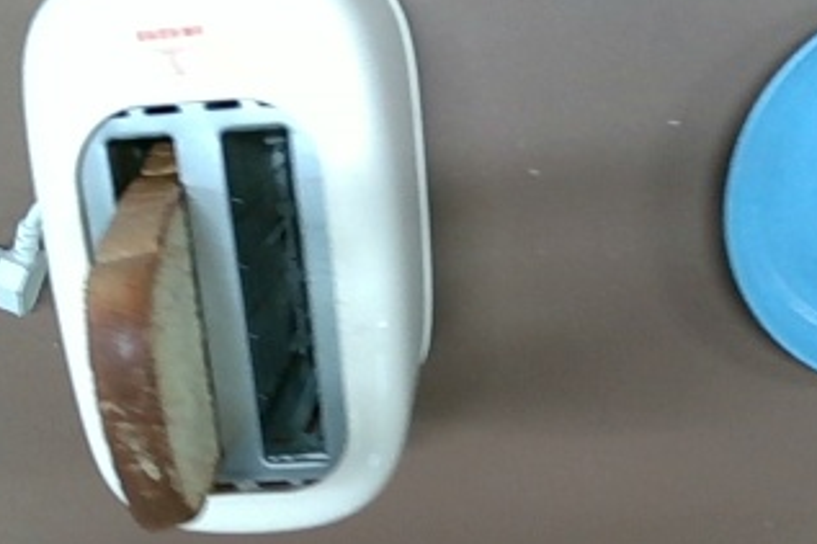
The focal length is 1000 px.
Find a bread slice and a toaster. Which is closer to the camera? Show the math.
Bread slice: pixel (150, 362), depth ≈ 29.9 cm
Toaster: pixel (235, 246), depth ≈ 36.7 cm
Depths: 29.9 < 36.7
Closer to the camera: bread slice
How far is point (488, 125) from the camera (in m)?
0.500
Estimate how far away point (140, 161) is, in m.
0.375
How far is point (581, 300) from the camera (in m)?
0.526
